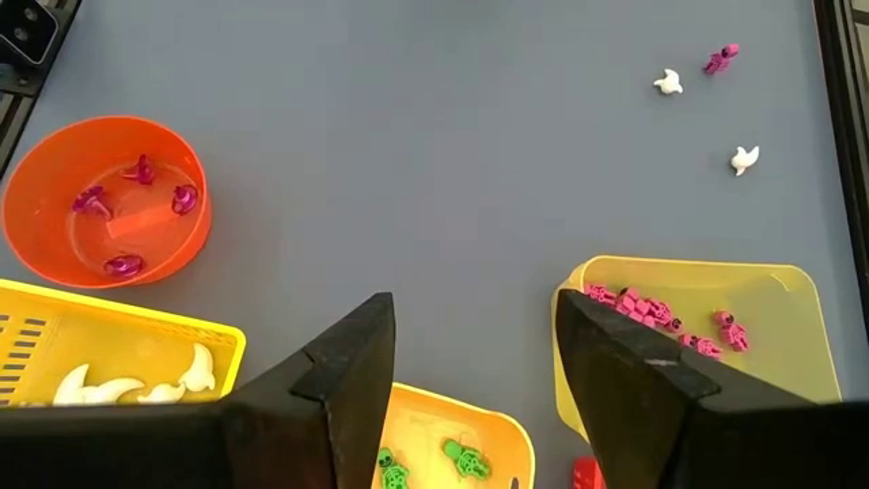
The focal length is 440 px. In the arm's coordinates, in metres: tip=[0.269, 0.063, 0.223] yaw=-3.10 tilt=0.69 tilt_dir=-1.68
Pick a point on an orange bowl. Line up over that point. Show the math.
Orange bowl: pixel (56, 245)
Spot straight below the gripper: (408, 365)
Gap right in the picture ≈ -0.242 m
Gap up in the picture ≈ 0.073 m
Picture right, in the arm's axes = (cos(yaw), sin(yaw)) = (cos(-3.10), sin(-3.10)) = (-0.999, -0.042)
Picture up, in the arm's axes = (-sin(yaw), cos(yaw)) = (0.042, -0.999)
Move = gap right × picture right + gap up × picture up = -0.242 × (-0.999, -0.042) + 0.073 × (0.042, -0.999) = (0.245, -0.063) m
Goal = tip + move = (0.269, 0.063) + (0.245, -0.063) = (0.514, 0.000) m
Distance to move = √(0.245² + (-0.063)²) = 0.253 m
Lined up before moving (within 0.02 m)? 0.253 ≥ 0.02, so no
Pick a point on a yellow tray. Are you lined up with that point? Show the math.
Yellow tray: pixel (774, 326)
Spot straight below the gripper: (408, 365)
Gap right in the picture ≈ 0.285 m
Gap up in the picture ≈ 0.031 m
Picture right, in the arm's axes = (cos(yaw), sin(yaw)) = (cos(-3.10), sin(-3.10)) = (-0.999, -0.042)
Picture up, in the arm's axes = (-sin(yaw), cos(yaw)) = (0.042, -0.999)
Move = gap right × picture right + gap up × picture up = 0.285 × (-0.999, -0.042) + 0.031 × (0.042, -0.999) = (-0.283, -0.043) m
Goal = tip + move = (0.269, 0.063) + (-0.283, -0.043) = (-0.014, 0.020) m
Distance to move = √((-0.283)² + (-0.043)²) = 0.286 m
Lined up (within 0.02 m)? 0.286 ≥ 0.02, so no
